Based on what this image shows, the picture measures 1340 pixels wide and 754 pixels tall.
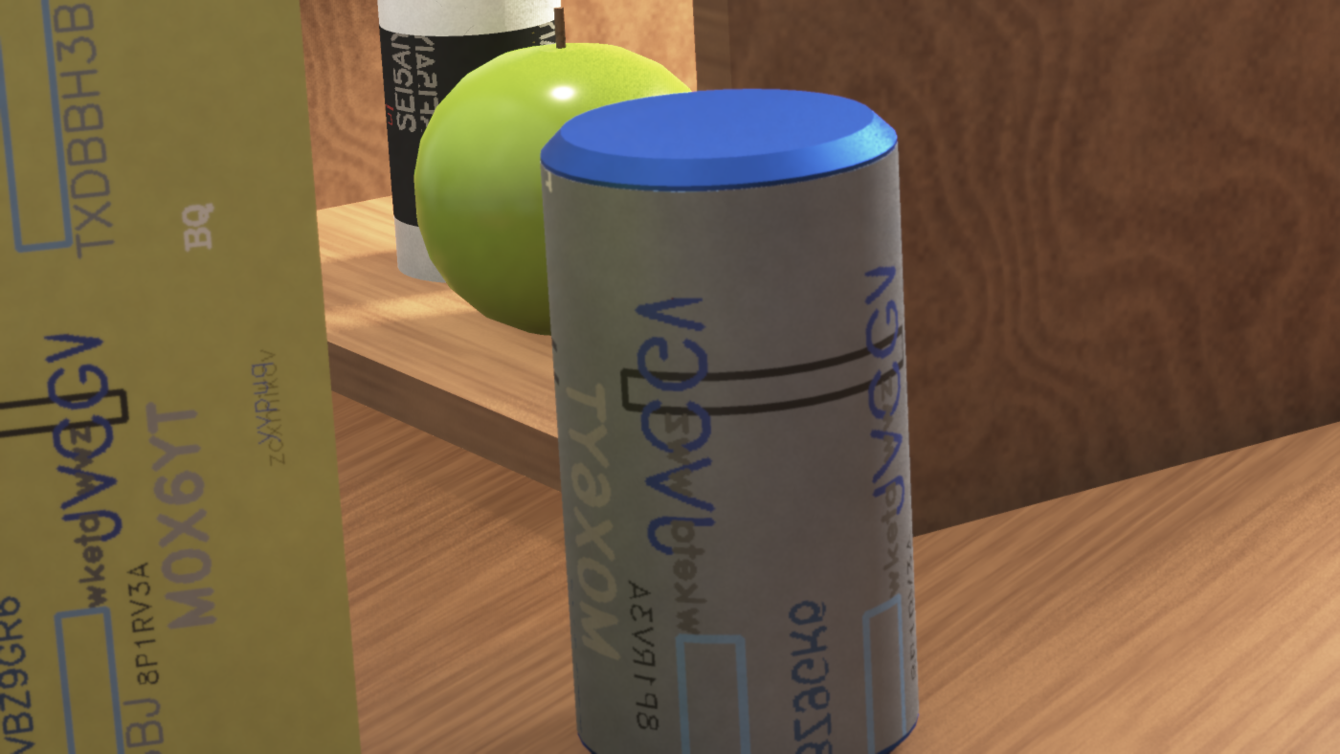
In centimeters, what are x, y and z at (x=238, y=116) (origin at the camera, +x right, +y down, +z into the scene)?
(-7.0, -4.2, 61.3)

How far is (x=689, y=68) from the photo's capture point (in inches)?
46.30

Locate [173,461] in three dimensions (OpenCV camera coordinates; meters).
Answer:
(-0.082, 0.014, 0.626)

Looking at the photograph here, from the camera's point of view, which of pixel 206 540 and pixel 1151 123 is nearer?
pixel 206 540

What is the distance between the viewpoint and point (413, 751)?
73.3cm

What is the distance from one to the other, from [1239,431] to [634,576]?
0.794 ft

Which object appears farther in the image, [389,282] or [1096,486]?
[389,282]

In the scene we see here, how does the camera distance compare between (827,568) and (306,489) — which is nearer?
(306,489)

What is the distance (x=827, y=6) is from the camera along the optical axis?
0.797 meters

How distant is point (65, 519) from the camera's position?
2.048ft

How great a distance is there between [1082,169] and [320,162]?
0.331 metres

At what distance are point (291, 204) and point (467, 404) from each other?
299 mm

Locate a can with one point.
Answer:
(733,424)

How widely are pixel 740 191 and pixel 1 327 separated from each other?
13.4cm

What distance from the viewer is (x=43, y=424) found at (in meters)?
0.619

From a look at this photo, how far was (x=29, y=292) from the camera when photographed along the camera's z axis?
0.613 meters

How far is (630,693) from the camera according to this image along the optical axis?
70.1 centimetres

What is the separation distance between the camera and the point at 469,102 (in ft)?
3.087
